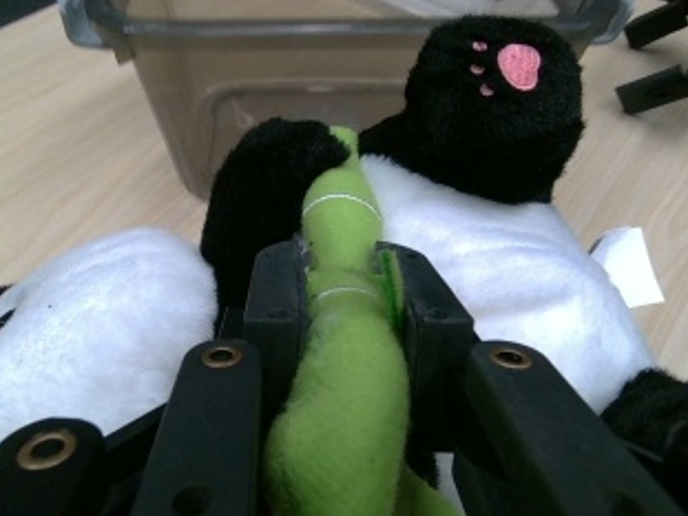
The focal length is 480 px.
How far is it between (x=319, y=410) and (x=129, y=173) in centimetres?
29.5

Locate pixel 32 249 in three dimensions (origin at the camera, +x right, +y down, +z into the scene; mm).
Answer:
(-190, -5, 275)

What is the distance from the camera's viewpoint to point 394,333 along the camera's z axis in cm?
8.7

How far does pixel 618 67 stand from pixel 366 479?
465 millimetres

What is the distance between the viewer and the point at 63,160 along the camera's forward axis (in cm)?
31.8

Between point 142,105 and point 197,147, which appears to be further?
point 142,105

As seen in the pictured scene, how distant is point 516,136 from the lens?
0.147m

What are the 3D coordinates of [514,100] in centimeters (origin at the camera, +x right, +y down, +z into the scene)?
(5.0, -4.7, 14.8)

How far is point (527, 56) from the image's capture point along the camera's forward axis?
155mm

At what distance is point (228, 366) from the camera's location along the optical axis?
68 mm

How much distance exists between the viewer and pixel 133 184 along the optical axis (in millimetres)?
310

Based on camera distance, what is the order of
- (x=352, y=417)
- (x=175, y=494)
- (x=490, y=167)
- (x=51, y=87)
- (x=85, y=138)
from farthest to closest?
(x=51, y=87) → (x=85, y=138) → (x=490, y=167) → (x=352, y=417) → (x=175, y=494)

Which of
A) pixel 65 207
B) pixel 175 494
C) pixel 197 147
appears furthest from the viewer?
pixel 65 207

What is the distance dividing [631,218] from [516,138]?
22.4 centimetres

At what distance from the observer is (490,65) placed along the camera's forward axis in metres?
0.152

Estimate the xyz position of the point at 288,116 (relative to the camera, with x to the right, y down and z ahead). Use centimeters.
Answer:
(-2.9, -7.3, 24.7)

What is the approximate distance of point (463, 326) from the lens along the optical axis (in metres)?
0.080

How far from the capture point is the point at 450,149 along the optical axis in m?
0.159

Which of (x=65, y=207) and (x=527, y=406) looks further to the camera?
(x=65, y=207)

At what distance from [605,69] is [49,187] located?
1.453 feet

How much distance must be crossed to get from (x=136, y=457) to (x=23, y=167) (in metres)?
0.326

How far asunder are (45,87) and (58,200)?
0.419 feet

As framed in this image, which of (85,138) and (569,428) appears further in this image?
(85,138)
